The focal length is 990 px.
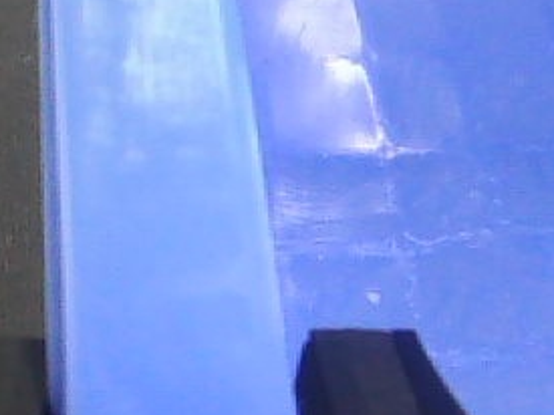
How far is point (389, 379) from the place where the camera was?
99 millimetres

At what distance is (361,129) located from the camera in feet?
0.990

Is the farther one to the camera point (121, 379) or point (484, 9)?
point (484, 9)

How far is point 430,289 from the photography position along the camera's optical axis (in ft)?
0.935

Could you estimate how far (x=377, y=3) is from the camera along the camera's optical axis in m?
0.320

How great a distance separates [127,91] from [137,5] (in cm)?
1.2

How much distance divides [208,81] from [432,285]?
18.5 cm

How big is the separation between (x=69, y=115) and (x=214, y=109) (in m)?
0.016

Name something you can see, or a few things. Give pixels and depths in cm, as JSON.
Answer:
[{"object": "blue bin", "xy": [148, 172], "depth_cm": 10.5}]

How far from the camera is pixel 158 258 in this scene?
10.0cm

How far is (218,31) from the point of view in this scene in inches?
4.50

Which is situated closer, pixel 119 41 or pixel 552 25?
pixel 119 41

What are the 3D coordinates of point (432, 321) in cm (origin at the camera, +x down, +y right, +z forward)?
(3.0, 4.1, 28.1)

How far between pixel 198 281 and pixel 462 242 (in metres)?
0.202

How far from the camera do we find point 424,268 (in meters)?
0.287

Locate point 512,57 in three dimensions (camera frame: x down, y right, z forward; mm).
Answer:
(-47, 73, 319)

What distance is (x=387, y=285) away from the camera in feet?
0.930

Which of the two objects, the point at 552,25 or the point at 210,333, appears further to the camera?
the point at 552,25
